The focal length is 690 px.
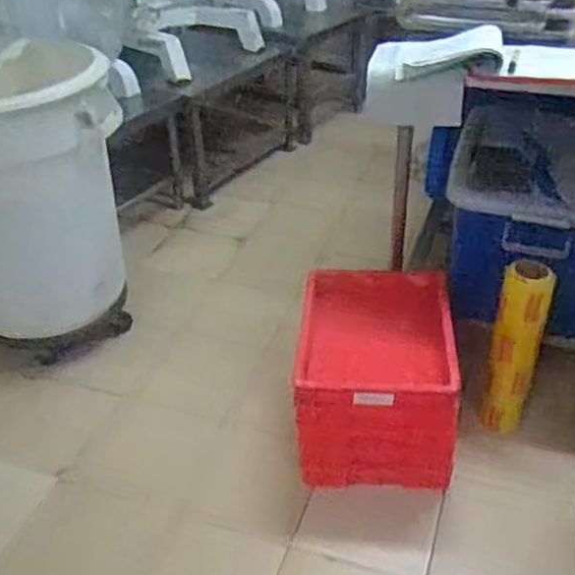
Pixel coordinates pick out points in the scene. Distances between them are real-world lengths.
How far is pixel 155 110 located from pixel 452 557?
1912 millimetres

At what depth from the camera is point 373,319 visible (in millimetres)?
1746

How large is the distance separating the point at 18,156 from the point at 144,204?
0.973 m

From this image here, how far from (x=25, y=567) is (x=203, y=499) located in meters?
0.421

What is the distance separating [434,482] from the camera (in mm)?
1600

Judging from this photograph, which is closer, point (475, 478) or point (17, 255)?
point (475, 478)

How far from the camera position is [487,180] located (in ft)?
5.767

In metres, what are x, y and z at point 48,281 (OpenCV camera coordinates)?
(-0.674, -0.017, 1.956)

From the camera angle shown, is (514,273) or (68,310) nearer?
(514,273)

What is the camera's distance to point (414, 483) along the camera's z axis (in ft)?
5.271

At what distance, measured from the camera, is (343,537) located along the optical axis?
1.626m

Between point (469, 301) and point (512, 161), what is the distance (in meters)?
0.372

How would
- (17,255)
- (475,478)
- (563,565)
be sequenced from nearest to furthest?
(563,565) < (475,478) < (17,255)

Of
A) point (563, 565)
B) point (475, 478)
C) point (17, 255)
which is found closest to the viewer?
point (563, 565)

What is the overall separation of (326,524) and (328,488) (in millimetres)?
82

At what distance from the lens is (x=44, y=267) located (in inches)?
75.78

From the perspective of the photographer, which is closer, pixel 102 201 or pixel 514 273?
pixel 514 273

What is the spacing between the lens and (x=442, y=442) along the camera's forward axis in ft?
5.182

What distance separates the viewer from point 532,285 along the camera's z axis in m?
1.564

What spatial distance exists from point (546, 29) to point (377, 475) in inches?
46.05

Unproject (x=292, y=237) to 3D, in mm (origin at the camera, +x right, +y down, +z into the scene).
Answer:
(20, -203, 2786)

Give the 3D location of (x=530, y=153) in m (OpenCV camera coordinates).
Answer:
(0.597, -0.329, 1.684)

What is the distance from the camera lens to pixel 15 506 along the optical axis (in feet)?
5.258
